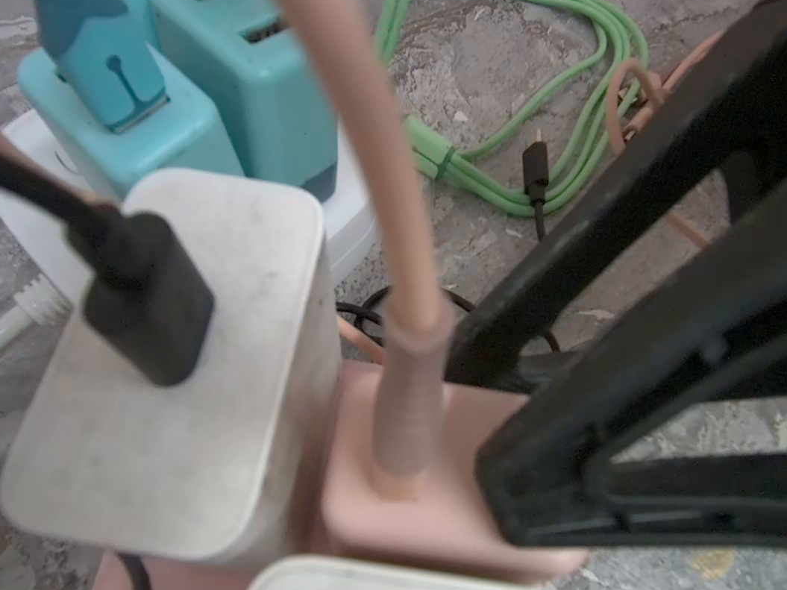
1. What is the depth value of the black-corded plug at pixel column 148, row 305?
About 58 mm.
2. longest dimension the black-corded plug at pixel column 148, row 305
About 21 mm.
